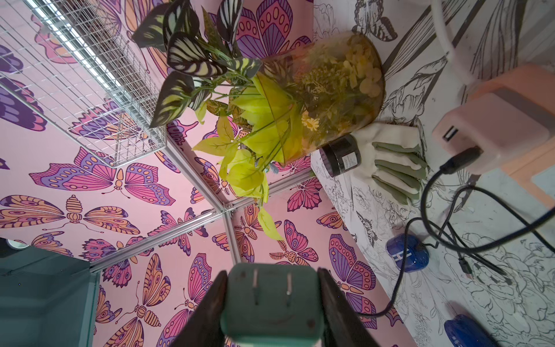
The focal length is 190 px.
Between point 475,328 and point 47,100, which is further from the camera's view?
point 47,100

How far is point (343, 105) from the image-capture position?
0.907 feet

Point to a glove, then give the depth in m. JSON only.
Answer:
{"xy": [396, 159], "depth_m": 0.287}

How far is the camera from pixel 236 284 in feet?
0.26

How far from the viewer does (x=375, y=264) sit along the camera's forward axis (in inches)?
20.73

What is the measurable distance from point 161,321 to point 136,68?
0.73 m

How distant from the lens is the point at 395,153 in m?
0.28

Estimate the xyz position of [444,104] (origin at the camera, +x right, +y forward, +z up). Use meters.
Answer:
(0.182, 0.206, 0.065)

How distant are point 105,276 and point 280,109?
97.2cm

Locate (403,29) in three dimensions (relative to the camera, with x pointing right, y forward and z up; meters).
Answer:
(0.148, 0.219, 0.148)

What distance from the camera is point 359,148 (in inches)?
14.50

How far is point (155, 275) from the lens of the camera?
29.33 inches

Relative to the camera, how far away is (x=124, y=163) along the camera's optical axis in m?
0.30

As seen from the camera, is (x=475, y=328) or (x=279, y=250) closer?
(x=475, y=328)

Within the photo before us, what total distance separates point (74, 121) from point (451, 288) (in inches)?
29.20

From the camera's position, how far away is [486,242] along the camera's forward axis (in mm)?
218

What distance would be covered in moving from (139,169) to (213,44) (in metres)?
0.44

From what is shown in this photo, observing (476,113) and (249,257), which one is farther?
(249,257)
